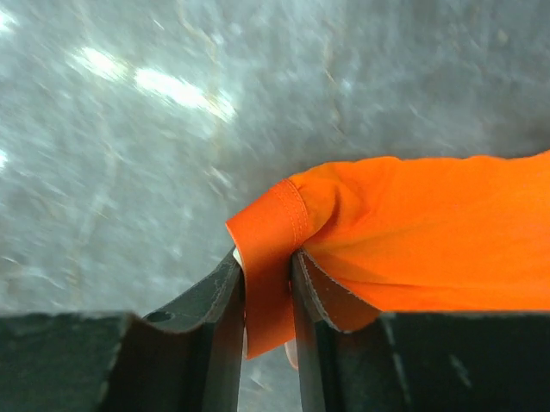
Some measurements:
Input: Is pixel (365, 141) less than 7.9 centimeters out from the lens?
Output: No
Input: If you stretched a string from pixel (472, 105) straight to pixel (442, 148), how long would it be?
Output: 2 centimeters
Input: Judging from the image, how far is pixel (518, 255) from pixel (272, 56)?
Output: 13 centimeters
Input: How far from the camera would you say pixel (160, 213) is?
Output: 16 centimeters
Input: Give the depth of pixel (268, 240) relative to the camera.
Output: 12 centimeters
Input: Tell me how far into the scene pixel (442, 148) sits, measured from the camera.
Output: 14 centimeters
